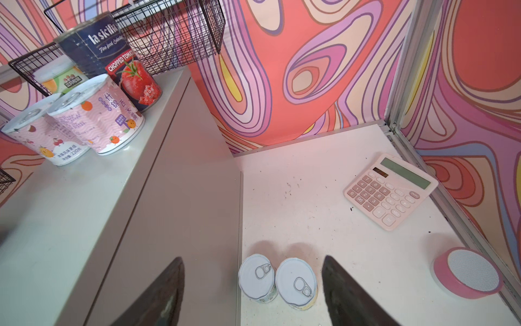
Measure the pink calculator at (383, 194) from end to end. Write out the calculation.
True span ≈ 15.0 cm
Edges: (366, 215), (410, 164)
Span in pixels = √((410 − 366)² + (215 − 164)²) = 67 px
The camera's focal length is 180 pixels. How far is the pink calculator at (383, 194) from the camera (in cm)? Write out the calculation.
Depth = focal length × true span ÷ span in pixels = 180 × 15.0 ÷ 67 = 40.3 cm
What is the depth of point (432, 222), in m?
0.378
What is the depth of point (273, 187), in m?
0.549
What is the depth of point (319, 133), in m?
0.646
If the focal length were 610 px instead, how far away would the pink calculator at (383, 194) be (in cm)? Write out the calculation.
Depth = focal length × true span ÷ span in pixels = 610 × 15.0 ÷ 67 = 136.6 cm
